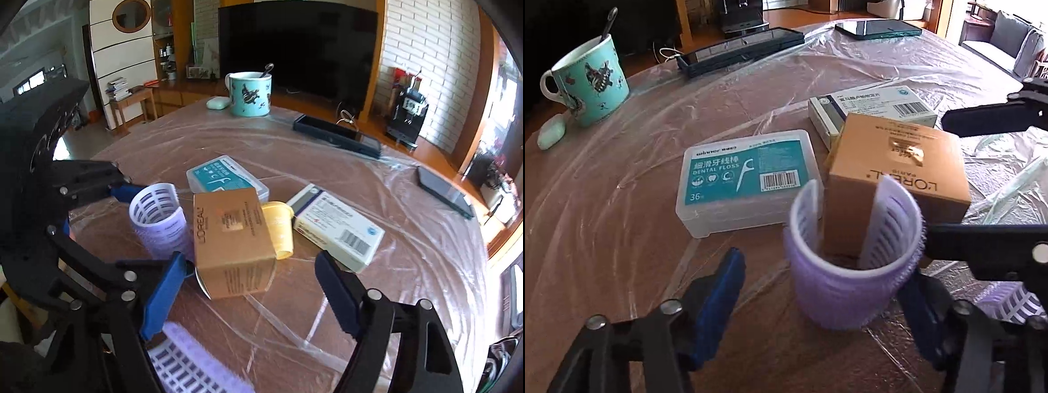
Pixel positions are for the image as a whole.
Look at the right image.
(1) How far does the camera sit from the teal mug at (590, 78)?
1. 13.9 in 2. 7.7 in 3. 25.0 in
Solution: 2
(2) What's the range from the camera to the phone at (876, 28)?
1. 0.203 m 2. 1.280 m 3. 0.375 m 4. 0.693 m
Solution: 3
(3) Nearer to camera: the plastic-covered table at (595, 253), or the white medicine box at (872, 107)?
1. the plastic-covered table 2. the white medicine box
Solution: 1
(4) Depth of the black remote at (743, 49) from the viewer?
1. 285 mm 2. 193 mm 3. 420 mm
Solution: 1
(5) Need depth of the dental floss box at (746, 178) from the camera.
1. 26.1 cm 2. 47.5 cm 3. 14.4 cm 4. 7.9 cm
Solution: 3
